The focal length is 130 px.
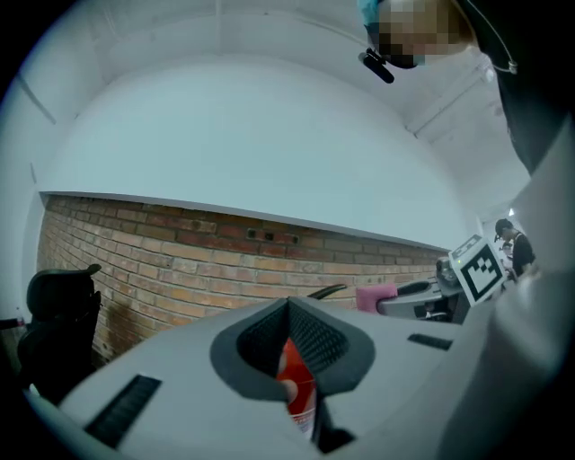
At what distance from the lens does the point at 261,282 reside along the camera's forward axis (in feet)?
1.770

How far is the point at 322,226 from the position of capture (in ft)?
1.800

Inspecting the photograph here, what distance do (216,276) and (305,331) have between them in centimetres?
52.9

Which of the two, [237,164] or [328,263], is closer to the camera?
[237,164]

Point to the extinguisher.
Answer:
[296,389]

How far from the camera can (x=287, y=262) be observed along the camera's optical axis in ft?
1.913

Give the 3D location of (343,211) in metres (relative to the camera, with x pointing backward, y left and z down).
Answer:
(-0.525, -0.230, -0.077)

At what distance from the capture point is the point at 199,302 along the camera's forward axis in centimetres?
46.0

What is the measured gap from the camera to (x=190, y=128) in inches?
17.16

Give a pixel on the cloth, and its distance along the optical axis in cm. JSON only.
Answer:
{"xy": [376, 297], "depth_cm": 18.0}

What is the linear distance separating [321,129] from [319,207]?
16.83 inches

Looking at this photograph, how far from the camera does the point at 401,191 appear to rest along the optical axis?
65.6 cm

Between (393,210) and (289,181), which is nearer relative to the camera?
(289,181)

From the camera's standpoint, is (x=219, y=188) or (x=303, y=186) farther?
(x=303, y=186)

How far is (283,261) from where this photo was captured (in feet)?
1.900

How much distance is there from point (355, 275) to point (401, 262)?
1.426ft

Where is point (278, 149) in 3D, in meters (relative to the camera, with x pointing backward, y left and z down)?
(-0.502, 0.032, -0.329)

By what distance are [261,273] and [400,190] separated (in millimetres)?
890

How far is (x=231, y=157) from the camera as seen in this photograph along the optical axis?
45.4cm
